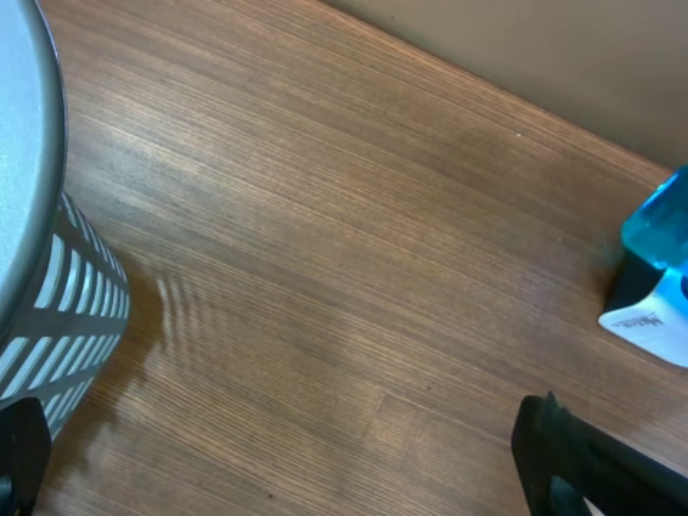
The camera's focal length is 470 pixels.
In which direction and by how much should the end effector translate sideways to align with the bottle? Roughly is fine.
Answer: My estimate is 0.27 m to the right.
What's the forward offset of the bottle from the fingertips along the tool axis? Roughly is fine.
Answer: Around 0.22 m to go.
